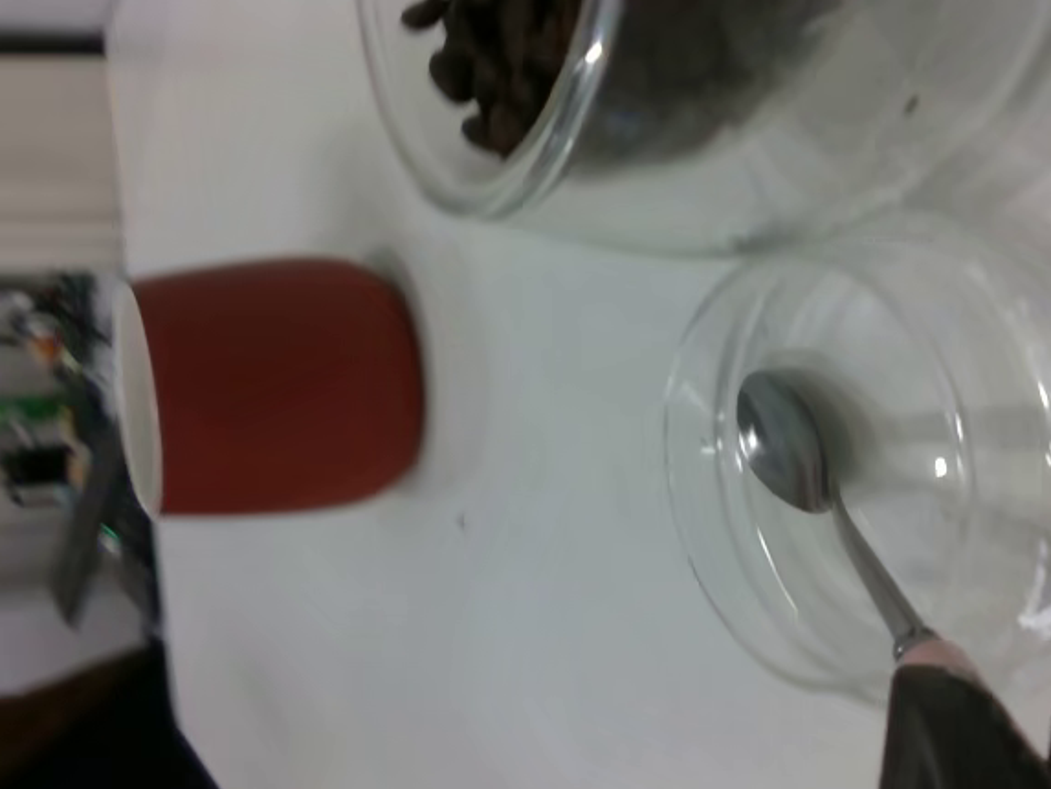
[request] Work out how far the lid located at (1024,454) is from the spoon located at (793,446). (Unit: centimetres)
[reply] approx. 4.0 cm
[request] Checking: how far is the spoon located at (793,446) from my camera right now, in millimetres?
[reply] approx. 195 mm
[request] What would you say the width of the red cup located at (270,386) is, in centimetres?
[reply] approx. 11.1 cm
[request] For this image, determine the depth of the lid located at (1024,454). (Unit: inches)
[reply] approx. 6.6 in
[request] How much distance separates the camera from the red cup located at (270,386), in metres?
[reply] approx. 0.358 m
